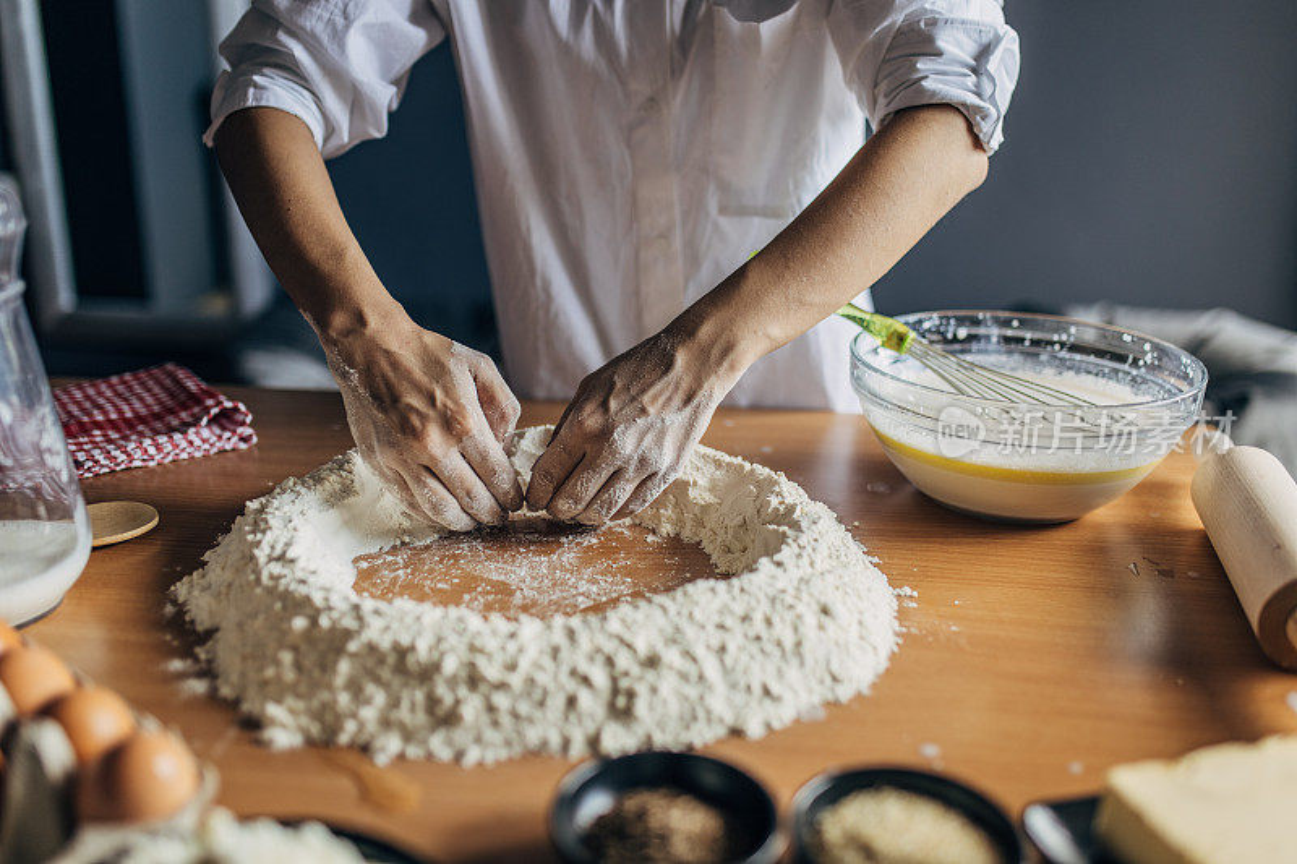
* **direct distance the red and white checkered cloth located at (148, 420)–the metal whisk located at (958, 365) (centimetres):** 58.8
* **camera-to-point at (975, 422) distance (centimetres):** 86.8
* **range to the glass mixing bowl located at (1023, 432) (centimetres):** 85.0
